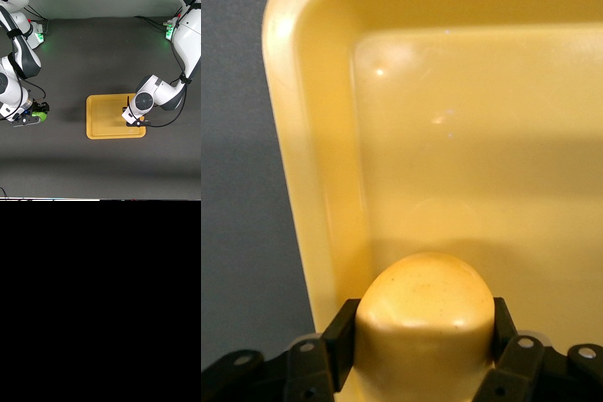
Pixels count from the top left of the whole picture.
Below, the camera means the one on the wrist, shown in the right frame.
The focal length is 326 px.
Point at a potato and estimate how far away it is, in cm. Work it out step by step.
Position in the image: (425, 314)
Endpoints: (355, 327), (494, 327)
Size in pixels = 494 - 355 = 139 px
True size ≈ 5.6 cm
Depth = focal length × true size / size in pixels = 326 × 5.6 / 139 = 13.1 cm
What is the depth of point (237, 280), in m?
0.189
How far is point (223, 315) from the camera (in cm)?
19.7
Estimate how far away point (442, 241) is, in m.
0.172
